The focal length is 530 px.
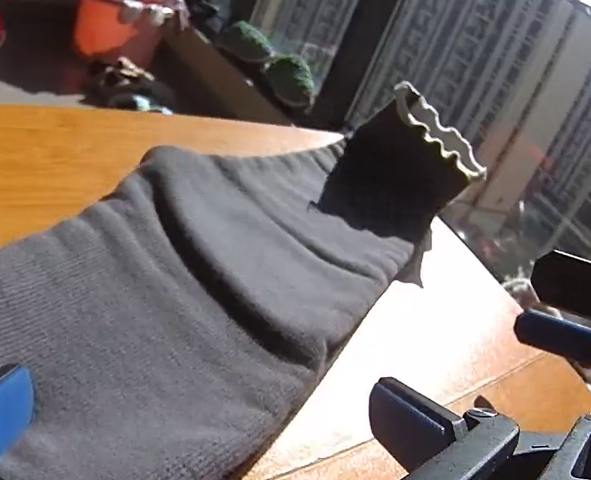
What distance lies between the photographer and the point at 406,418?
119 millimetres

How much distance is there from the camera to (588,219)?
4.051 ft

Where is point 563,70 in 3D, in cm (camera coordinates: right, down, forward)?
(77.9, -46.9, 130.4)

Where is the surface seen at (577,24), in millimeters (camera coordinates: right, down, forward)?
(868, -626, 1314)

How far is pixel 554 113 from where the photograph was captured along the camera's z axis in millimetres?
1325

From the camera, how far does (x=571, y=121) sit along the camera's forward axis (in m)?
1.293

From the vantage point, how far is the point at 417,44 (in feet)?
5.217

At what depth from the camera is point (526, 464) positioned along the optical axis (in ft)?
0.302

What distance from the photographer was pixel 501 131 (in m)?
1.415

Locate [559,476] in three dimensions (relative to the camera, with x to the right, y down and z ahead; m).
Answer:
(0.046, 0.038, 0.074)

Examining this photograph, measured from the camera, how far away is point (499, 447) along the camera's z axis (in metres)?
0.088

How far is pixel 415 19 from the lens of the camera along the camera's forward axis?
63.00 inches
